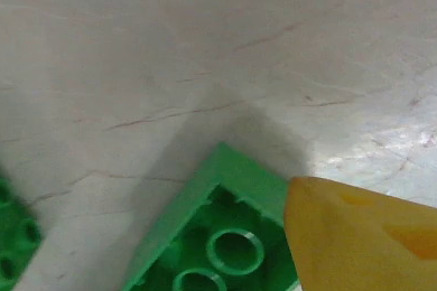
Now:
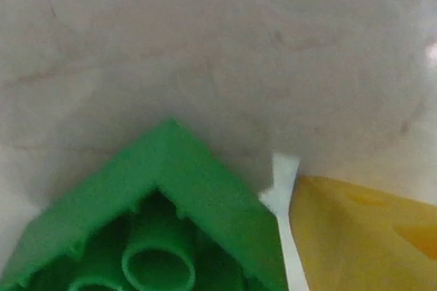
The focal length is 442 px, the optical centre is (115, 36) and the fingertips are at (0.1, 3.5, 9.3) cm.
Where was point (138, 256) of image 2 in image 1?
[219, 241]
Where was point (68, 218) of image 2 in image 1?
[164, 224]
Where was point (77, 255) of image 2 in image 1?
[177, 247]
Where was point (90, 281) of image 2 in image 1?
[188, 271]
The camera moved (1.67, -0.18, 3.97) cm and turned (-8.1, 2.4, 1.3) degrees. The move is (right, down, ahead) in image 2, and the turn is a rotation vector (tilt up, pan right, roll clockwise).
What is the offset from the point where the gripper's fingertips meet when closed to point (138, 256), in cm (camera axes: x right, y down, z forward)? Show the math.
Match in image 1: (219, 241)
Lens distortion: small
With the camera's turn undone = (219, 241) rotated by (8.1, -2.4, -1.3) degrees = (198, 166)
Disparity in y = 166 - 256 = -90 px
Pixels from centre = 166 - 36 = 130 px
Depth = (focal length · move down - pixels from centre · move ahead) / disparity = (442 · (-0.18) - 130 · 3.97) / (-90) = (-79.56 - 516.1) / (-90) = -595.66 / (-90) = 6.6 cm
Right of the camera = (x - centre x) · depth / focal length = (138 - 115) · 6.6 / 442 = 0.3 cm
Down from the camera = (y - centre y) · depth / focal length = (256 - 36) · 6.6 / 442 = 3.3 cm
Offset = (right, down, depth) - fingertips = (0.3, 3.3, 6.6) - (0.1, 3.5, 9.3) = (0.2, -0.2, -2.7) cm
Between the fingers? maybe
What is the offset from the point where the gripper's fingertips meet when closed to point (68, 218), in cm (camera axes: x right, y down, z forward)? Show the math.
Match in image 1: (164, 224)
Lens distortion: small
With the camera's turn undone = (164, 224) rotated by (8.1, -2.4, -1.3) degrees = (147, 153)
Disparity in x = 147 - 68 = 79 px
Pixels from centre = 147 - 115 = 32 px
Depth = (focal length · move right - pixels from centre · move ahead) / disparity = (442 · 1.67 - 32 · 3.97) / 79 = (738.14 - 127.04) / 79 = 611.1 / 79 = 7.7 cm
Right of the camera = (x - centre x) · depth / focal length = (68 - 115) · 7.7 / 442 = -0.8 cm
Down from the camera = (y - centre y) · depth / focal length = (218 - 36) · 7.7 / 442 = 3.2 cm
Offset = (right, down, depth) - fingertips = (-0.8, 3.2, 7.7) - (0.1, 3.5, 9.3) = (-0.9, -0.3, -1.6) cm
Between the fingers? yes
